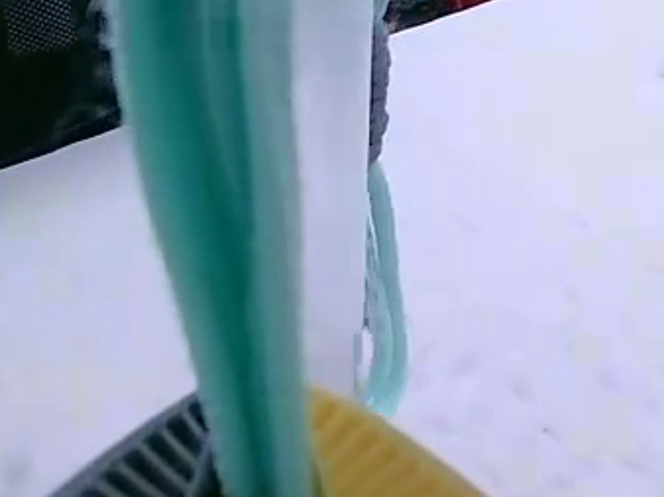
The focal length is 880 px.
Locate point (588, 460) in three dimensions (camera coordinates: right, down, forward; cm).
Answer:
(8.7, 7.2, 30.8)

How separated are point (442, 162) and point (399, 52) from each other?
0.408 ft

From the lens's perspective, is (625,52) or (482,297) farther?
(625,52)

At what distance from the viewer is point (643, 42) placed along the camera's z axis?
52.6cm

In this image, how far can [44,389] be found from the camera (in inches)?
14.17

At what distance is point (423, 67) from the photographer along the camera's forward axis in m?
0.53

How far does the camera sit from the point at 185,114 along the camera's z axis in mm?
93

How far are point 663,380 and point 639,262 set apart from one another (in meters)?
0.07

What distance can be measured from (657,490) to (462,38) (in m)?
0.33

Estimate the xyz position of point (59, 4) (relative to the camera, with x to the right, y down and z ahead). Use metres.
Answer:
(-0.187, -0.167, 0.601)

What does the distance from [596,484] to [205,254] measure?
23.8cm

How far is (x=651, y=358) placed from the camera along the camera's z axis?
0.34 meters

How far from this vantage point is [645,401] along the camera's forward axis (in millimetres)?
324

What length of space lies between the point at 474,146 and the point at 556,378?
0.523 ft

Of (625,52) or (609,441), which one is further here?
(625,52)

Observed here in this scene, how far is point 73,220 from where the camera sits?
447mm

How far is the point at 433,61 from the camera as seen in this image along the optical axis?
20.97 inches

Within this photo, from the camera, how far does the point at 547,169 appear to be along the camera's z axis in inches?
17.22

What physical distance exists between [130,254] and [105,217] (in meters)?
0.04

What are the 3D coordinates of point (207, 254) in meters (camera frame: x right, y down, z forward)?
(-0.014, 0.001, 0.099)
